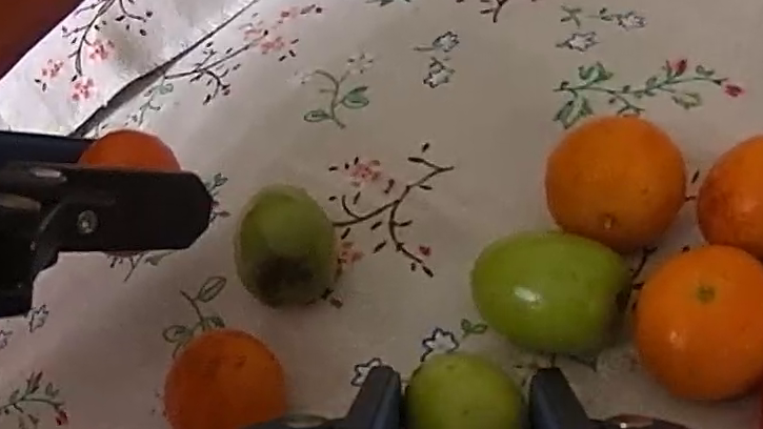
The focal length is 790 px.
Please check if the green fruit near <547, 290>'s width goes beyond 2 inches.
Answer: no
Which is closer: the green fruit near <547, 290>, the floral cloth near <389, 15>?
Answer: the green fruit
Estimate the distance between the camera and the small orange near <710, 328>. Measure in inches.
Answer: 5.8 inches
